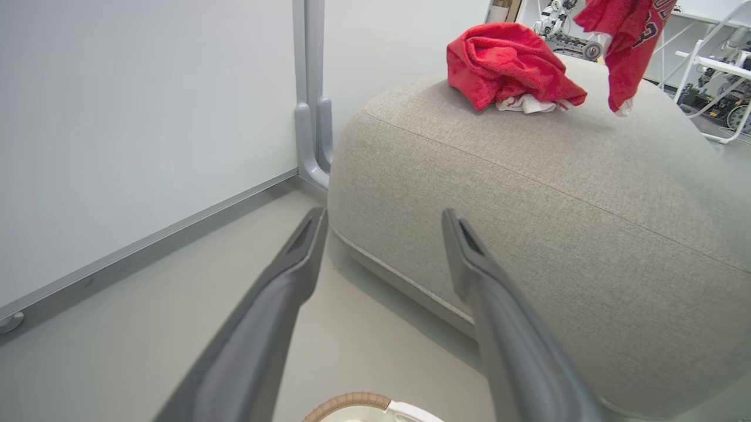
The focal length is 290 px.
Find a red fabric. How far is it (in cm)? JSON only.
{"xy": [504, 65], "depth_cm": 31.8}
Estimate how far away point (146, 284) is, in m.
0.464
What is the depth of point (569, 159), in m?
0.300
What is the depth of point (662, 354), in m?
0.256
